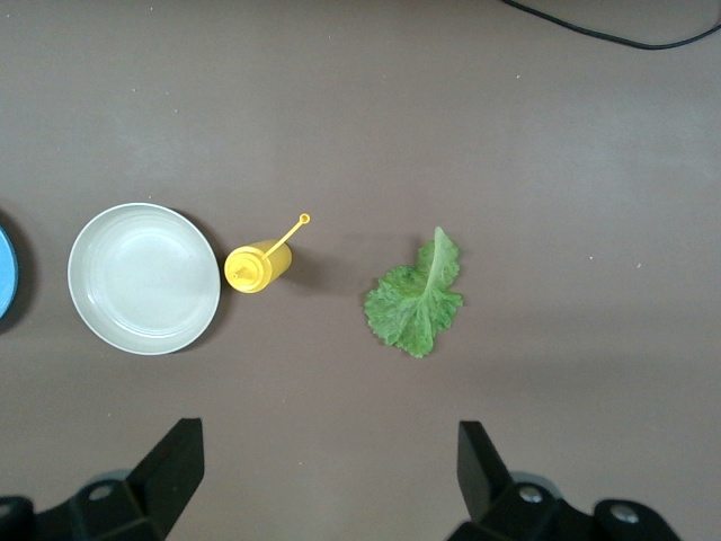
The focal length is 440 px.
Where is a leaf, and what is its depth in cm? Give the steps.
Location: (411, 307)
Edge pixels: (380, 337), (458, 266)
Apparent size = √((458 − 380)² + (337 − 266)²) = 105 px
Actual size ≈ 13.8 cm
Distance = focal length × actual size ÷ apparent size = 440 × 13.8 ÷ 105 = 57.8 cm
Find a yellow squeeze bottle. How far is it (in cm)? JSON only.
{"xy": [254, 265], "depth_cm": 42.3}
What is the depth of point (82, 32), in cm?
53.9
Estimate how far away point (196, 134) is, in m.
0.55
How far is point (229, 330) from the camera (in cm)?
59.0
